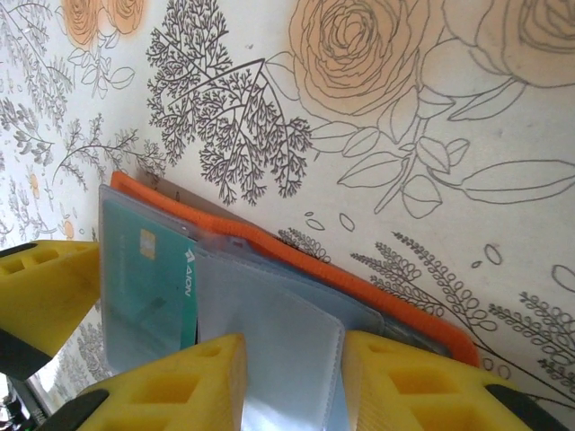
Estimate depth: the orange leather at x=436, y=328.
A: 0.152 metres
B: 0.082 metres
B: 0.082 metres
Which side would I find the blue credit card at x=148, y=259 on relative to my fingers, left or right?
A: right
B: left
B: left
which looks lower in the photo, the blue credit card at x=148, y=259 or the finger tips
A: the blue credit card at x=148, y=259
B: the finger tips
B: the finger tips
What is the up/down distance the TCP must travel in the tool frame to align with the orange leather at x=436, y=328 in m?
Up by 0.013 metres
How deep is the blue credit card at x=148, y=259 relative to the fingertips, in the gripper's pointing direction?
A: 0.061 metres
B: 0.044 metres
B: 0.044 metres
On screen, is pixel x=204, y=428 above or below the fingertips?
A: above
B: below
B: below
